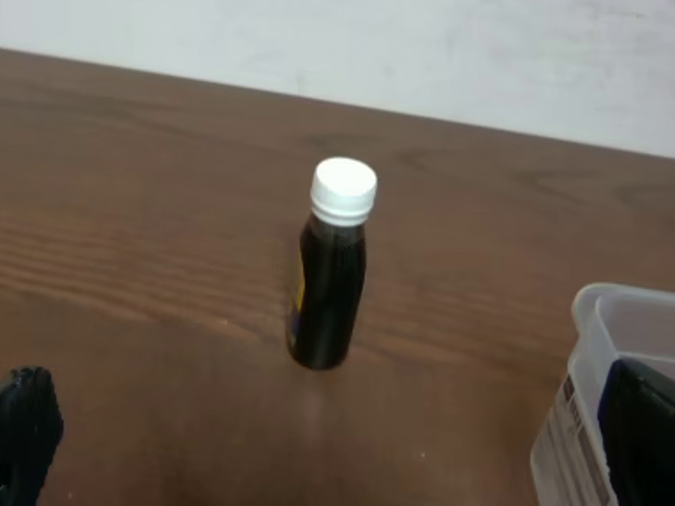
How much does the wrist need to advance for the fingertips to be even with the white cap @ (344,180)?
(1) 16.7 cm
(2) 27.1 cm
1
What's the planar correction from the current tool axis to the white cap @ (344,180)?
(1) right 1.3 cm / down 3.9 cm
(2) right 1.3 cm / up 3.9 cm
1
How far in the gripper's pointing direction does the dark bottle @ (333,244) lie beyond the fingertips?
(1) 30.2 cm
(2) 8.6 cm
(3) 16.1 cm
3
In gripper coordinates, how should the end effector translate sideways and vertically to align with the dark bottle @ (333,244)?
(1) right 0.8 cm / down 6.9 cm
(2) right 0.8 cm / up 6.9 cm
1
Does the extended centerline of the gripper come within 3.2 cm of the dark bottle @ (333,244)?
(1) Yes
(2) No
2
